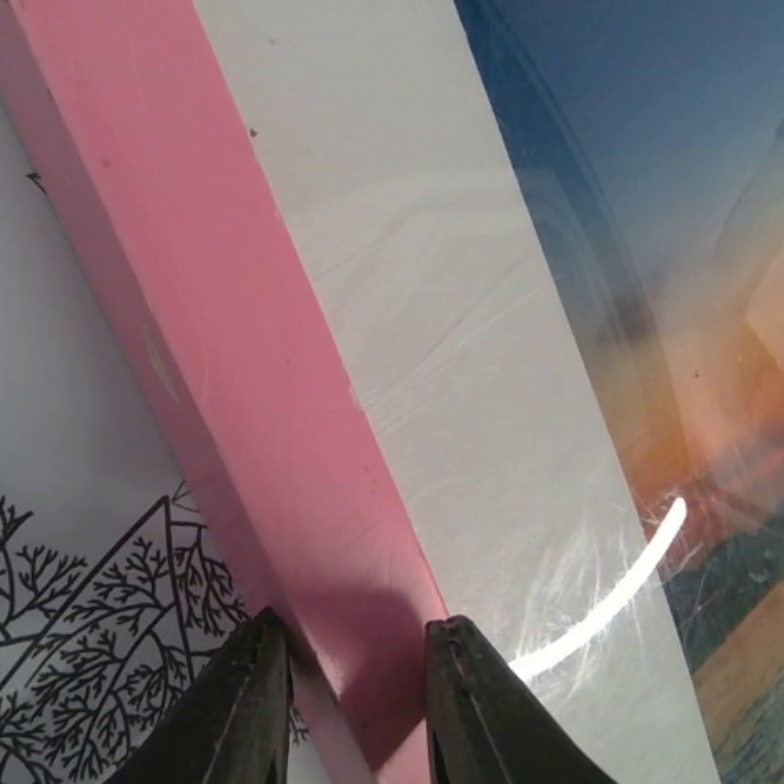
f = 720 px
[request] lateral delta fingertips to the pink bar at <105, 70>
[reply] left 3 cm
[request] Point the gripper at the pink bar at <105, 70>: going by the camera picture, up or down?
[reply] up
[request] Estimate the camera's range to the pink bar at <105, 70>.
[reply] 8 cm
